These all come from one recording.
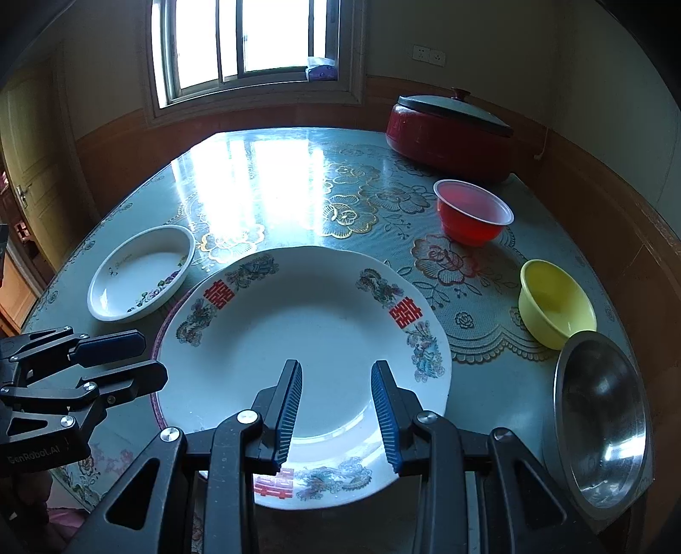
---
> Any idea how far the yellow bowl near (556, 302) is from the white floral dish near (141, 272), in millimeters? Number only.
514
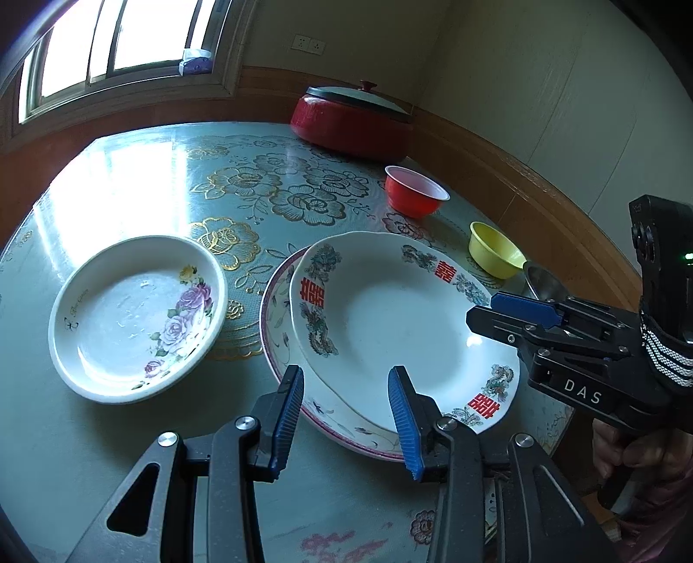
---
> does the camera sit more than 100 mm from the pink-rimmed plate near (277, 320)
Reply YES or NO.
YES
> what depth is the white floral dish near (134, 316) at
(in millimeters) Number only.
156
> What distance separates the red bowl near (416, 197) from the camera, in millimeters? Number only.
369
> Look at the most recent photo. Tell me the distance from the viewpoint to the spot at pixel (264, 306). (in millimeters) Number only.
175
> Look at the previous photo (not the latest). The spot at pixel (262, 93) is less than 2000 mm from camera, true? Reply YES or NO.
YES
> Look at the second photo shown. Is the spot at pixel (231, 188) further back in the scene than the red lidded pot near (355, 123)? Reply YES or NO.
NO
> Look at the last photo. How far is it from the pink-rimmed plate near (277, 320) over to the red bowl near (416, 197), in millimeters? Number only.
295
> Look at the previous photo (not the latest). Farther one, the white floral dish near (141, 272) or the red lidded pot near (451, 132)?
red lidded pot
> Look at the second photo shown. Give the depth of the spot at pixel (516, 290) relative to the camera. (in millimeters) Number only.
374
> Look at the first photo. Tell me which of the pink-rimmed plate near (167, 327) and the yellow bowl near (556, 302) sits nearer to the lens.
pink-rimmed plate
